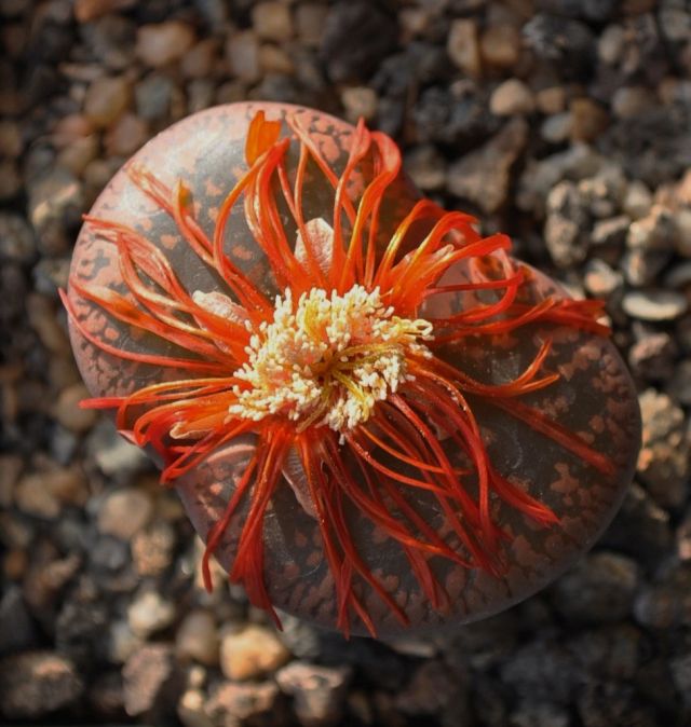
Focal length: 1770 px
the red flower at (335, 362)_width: 0.029 m
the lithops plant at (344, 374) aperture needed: 0.024 m
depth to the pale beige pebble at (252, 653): 0.113 m
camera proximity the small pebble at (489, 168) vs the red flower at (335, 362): the red flower
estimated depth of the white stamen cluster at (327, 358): 0.091 m
